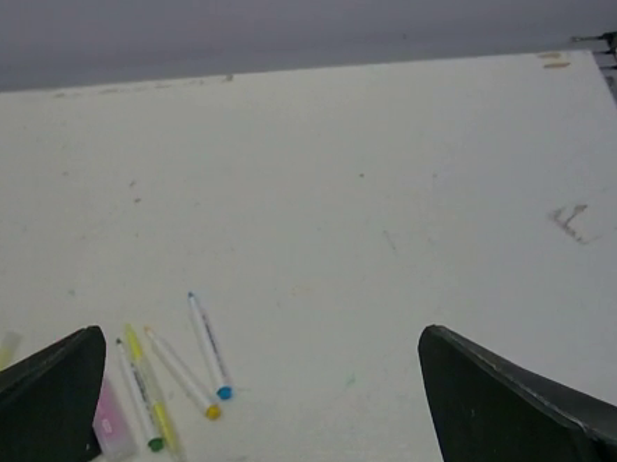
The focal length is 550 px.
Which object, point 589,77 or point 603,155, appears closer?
point 603,155

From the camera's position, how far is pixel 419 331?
1.595 feet

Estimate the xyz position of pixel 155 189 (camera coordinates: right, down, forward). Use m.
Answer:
(-0.171, -0.047, 0.605)

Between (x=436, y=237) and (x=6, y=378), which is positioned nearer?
(x=6, y=378)

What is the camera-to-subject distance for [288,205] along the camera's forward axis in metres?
0.579

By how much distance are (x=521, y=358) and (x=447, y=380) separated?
37.5 cm

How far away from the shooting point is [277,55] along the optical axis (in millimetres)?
737

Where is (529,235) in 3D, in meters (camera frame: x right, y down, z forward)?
(0.211, 0.004, 0.541)

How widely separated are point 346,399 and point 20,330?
31.8cm

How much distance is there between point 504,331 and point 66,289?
416mm

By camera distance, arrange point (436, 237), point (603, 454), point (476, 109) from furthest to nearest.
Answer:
point (476, 109)
point (436, 237)
point (603, 454)

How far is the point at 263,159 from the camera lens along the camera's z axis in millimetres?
621

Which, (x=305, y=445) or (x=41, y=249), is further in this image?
(x=41, y=249)

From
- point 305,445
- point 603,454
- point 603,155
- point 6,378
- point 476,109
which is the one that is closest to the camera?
point 603,454

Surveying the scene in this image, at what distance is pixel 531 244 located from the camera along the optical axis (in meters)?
0.534

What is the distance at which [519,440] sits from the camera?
9.3 cm

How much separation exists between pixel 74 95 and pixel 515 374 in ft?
2.392

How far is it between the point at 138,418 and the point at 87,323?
0.116 m

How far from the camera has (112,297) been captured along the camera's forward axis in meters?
0.524

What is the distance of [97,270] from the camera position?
1.783 feet

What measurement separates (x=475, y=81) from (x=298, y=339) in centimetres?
39.3

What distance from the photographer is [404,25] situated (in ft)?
2.335

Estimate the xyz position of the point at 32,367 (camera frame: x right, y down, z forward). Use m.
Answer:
(-0.055, 0.027, 0.105)
